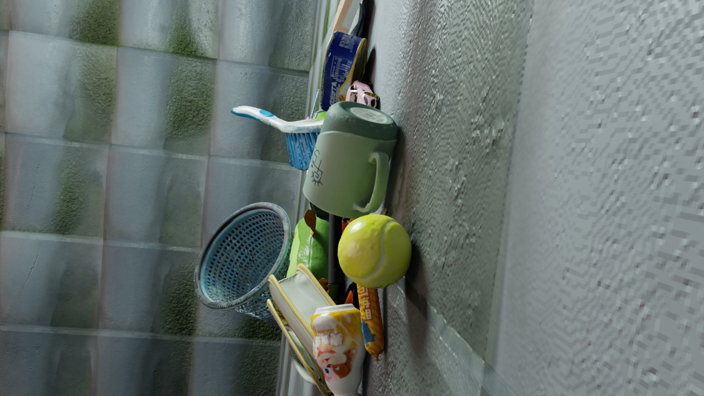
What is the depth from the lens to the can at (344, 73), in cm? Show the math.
Edges: (343, 32), (325, 110)
Real span across the view ≈ 12.6 cm
Span in pixels = √((343 - 325)² + (110 - 32)²) = 80 px
Focal length ≈ 500 px
Depth = focal length · real span / span in pixels = 500 · 12.6 / 80 = 78.8 cm
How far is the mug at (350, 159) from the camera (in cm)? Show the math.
Edges: (370, 106), (335, 215)
Real span across the view ≈ 12.2 cm
Span in pixels = √((370 - 335)² + (215 - 106)²) = 114 px
Depth = focal length · real span / span in pixels = 500 · 12.2 / 114 = 53.5 cm
